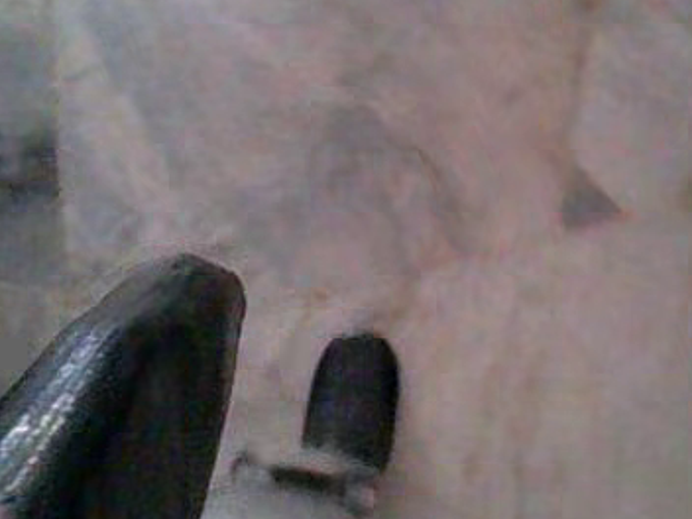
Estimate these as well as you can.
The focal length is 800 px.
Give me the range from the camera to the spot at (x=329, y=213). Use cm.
About 65.3 cm.
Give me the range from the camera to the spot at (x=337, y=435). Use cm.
About 59.2 cm.
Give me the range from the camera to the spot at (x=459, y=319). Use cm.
About 64.5 cm.
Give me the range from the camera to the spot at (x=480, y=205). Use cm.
About 64.9 cm.
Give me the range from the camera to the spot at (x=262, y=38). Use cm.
About 66.2 cm.
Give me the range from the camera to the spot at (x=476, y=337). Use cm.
About 64.4 cm.
